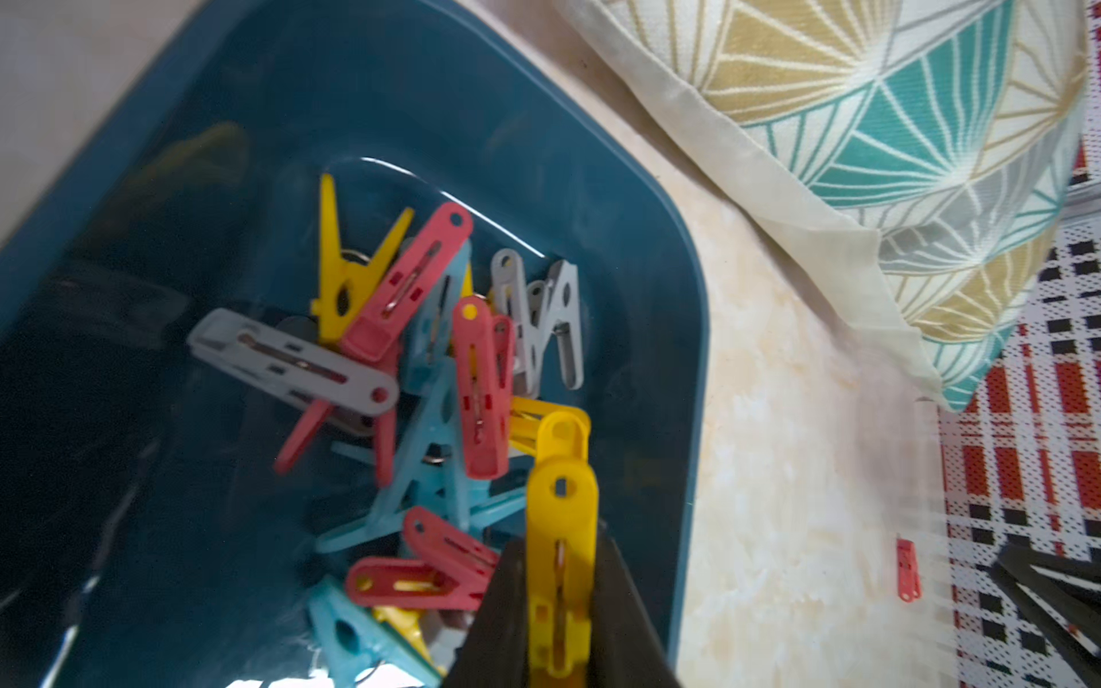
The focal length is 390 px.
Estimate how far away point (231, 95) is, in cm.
8.4
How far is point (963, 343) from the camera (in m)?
0.27
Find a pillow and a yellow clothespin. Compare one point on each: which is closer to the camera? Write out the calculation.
Pillow: at (885, 122), depth ≈ 16.7 cm
Yellow clothespin: at (563, 495), depth ≈ 7.2 cm
Depths: 7.2 < 16.7
Closer: yellow clothespin
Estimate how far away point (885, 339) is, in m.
0.30
